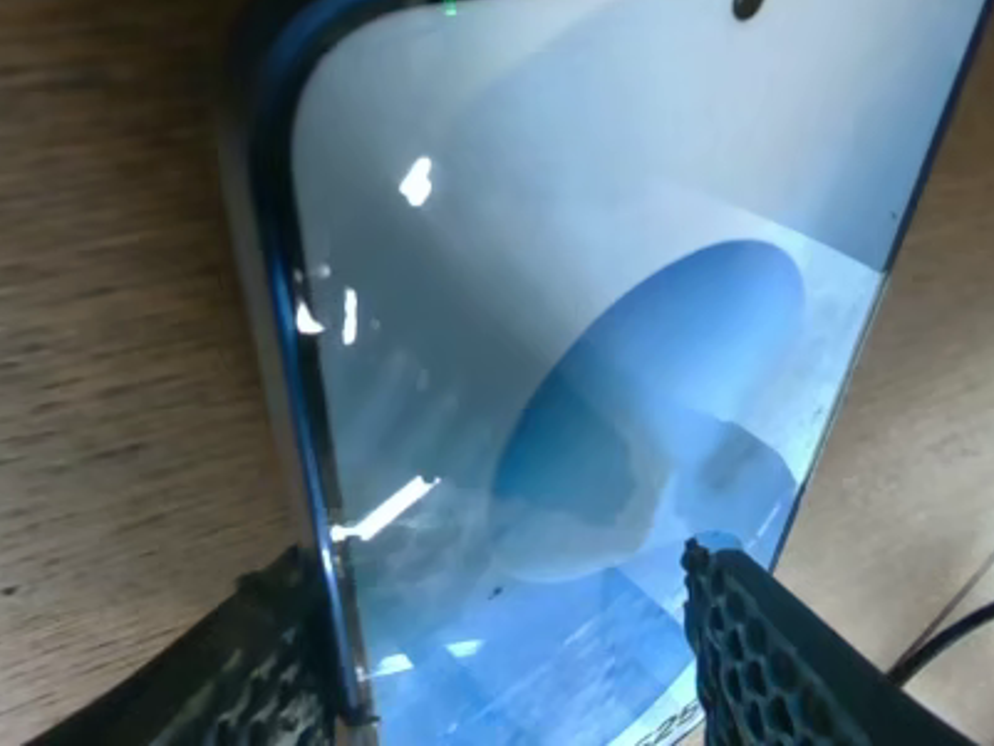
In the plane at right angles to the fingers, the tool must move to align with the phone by 0.2 in right and 2.1 in up.
